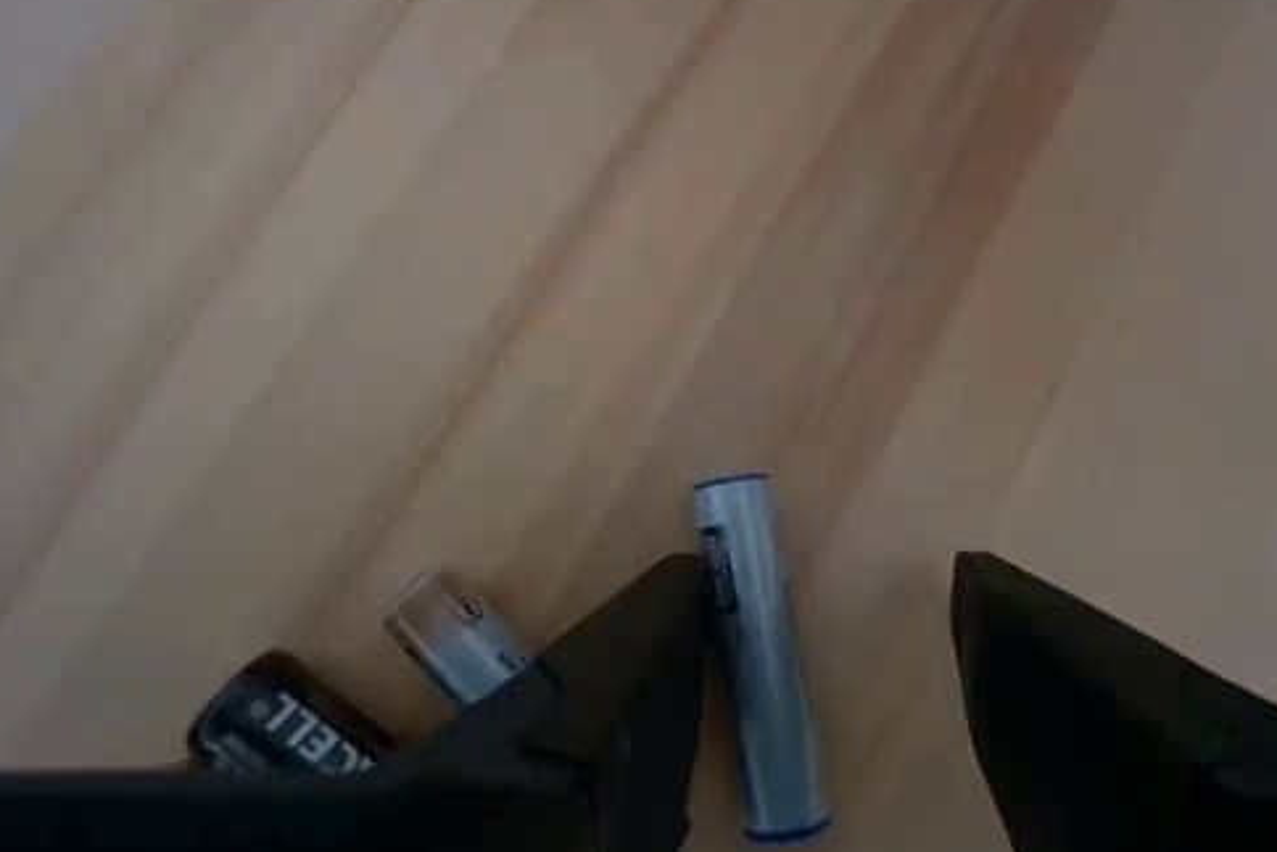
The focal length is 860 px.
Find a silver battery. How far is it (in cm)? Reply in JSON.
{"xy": [761, 652], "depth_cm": 10.1}
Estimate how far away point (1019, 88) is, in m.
0.124
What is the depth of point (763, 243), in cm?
11.5
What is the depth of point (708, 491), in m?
0.105
